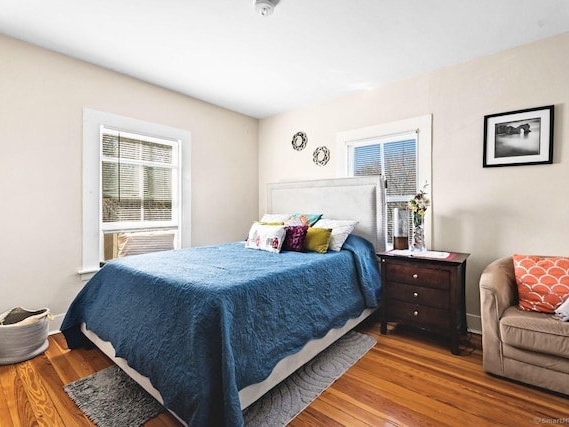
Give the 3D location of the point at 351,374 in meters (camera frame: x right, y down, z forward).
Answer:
(0.48, 1.14, 2.02)

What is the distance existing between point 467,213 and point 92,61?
392 cm

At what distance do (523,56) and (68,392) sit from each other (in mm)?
4247

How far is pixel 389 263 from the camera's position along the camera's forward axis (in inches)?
103

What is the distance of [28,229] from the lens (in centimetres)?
264

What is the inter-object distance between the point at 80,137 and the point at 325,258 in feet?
8.58

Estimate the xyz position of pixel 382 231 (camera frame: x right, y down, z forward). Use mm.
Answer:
(1069, 197, 3100)

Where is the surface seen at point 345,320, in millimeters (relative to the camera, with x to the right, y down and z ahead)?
(513, 893, 2393)

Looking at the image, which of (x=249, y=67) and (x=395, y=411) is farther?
(x=249, y=67)

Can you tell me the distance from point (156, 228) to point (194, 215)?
0.49 metres

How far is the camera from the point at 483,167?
103 inches

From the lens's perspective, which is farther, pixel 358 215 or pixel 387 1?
pixel 358 215

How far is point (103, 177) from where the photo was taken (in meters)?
3.11

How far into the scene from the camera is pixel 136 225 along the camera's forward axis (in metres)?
3.34

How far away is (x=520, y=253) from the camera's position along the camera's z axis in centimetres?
243

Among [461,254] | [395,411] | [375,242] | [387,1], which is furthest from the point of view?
[375,242]

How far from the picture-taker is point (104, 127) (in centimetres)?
307

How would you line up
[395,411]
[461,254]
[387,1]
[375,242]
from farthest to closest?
[375,242], [461,254], [387,1], [395,411]

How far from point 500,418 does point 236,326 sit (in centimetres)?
154

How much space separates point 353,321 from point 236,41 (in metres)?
2.62

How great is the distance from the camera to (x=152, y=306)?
69.3 inches

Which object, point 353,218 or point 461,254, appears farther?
point 353,218

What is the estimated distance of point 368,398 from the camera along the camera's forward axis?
1760 mm
